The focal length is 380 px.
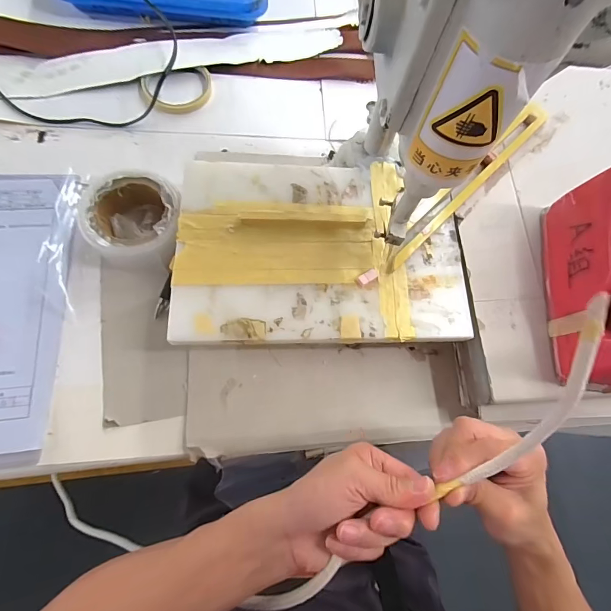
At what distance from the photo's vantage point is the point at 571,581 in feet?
1.026

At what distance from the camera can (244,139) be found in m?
0.500

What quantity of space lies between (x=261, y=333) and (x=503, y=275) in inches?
10.45

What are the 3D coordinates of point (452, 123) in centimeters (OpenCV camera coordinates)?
(8.5, -10.5, 21.0)

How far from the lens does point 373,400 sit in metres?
0.411

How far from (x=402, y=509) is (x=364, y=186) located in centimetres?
31.7

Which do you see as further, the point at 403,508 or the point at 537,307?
the point at 537,307

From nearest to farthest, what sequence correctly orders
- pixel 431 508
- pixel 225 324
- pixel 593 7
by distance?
pixel 593 7 → pixel 431 508 → pixel 225 324

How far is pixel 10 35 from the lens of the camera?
0.484 metres

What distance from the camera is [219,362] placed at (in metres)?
0.408

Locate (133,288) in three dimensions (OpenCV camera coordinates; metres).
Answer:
(-0.187, -0.019, 0.424)

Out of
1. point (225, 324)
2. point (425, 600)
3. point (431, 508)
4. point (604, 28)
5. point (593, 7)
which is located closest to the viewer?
point (593, 7)

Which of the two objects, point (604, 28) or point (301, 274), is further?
point (301, 274)

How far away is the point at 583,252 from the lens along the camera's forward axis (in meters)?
0.343

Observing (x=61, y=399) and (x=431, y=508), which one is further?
(x=61, y=399)

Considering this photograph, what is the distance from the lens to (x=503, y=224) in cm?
41.6

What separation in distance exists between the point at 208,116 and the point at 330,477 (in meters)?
0.466

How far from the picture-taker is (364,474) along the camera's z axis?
278 millimetres

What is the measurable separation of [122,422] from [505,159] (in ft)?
1.691

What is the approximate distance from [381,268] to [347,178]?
114 millimetres

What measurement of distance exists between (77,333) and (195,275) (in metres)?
0.145

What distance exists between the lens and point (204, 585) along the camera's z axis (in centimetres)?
29.0

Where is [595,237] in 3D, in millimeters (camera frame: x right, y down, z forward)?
(274, -64, 337)
